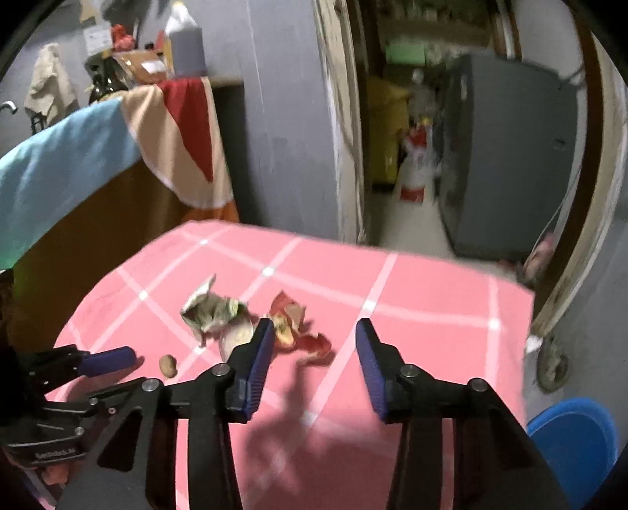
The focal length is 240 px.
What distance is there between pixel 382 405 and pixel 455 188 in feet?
3.503

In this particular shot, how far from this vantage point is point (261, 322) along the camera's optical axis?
11.5 centimetres

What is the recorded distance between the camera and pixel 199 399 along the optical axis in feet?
0.199

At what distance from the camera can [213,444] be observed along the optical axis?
0.045 m

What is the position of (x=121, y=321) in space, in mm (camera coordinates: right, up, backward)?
(-201, -64, -190)

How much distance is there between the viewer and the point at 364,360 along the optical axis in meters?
0.101

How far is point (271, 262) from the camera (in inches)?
9.84

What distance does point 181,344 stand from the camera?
0.589 ft

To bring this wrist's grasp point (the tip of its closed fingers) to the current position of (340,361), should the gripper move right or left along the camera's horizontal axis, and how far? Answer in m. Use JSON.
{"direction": "right", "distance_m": 0.019}

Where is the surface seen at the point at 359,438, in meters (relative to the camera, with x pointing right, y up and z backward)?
(0.028, -0.104, -0.112)

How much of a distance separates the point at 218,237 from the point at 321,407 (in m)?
0.236

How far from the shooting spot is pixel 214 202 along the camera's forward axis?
1.523ft

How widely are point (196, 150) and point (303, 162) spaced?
0.835ft

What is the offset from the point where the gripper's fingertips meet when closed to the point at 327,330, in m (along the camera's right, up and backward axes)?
(0.011, -0.017, -0.053)

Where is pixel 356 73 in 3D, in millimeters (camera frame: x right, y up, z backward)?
(96, 407, -398)

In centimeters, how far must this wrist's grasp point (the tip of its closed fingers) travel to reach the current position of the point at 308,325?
6.0

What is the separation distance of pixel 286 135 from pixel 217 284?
0.422m

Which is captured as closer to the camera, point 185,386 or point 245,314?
point 185,386

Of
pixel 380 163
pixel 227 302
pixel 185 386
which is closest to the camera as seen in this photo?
pixel 185 386

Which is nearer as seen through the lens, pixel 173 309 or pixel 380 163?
pixel 173 309

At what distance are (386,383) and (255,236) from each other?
0.250 metres

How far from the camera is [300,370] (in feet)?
0.517

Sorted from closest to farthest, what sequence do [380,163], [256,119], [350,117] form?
[350,117] < [256,119] < [380,163]

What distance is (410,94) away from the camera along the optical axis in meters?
1.048

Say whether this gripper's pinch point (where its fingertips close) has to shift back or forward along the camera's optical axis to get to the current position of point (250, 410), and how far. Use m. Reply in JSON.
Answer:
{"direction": "back", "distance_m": 0.063}

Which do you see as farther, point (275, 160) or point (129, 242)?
point (275, 160)

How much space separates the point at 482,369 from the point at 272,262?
0.216 m
